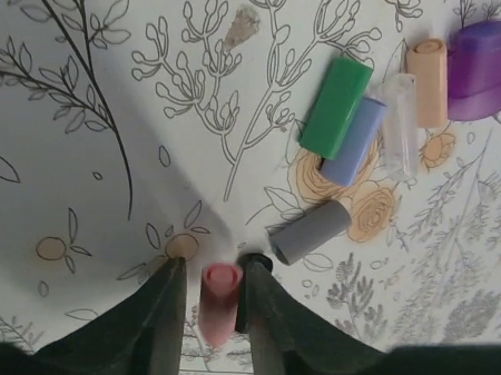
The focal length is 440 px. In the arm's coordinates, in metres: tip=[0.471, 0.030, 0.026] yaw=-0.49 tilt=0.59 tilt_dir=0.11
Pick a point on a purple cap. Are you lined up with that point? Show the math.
Purple cap: at (485, 47)
Spot straight below the gripper: (214, 270)
Gap right in the image ≈ 0.100 m
Gap up in the image ≈ 0.066 m
Image right, in the arm's axes = (cos(yaw), sin(yaw)) = (cos(-0.49), sin(-0.49)) = (0.882, -0.471)
Image up, in the arm's axes = (-sin(yaw), cos(yaw)) = (0.471, 0.882)
Move = gap right × image right + gap up × image up = 0.100 × (0.882, -0.471) + 0.066 × (0.471, 0.882) = (0.119, 0.011) m
Goal = tip + move = (0.471, 0.030) + (0.119, 0.011) = (0.590, 0.041) m
Length of the move = √(0.119² + 0.011²) = 0.120 m
Lined up (within 0.02 m)? 0.120 ≥ 0.02, so no
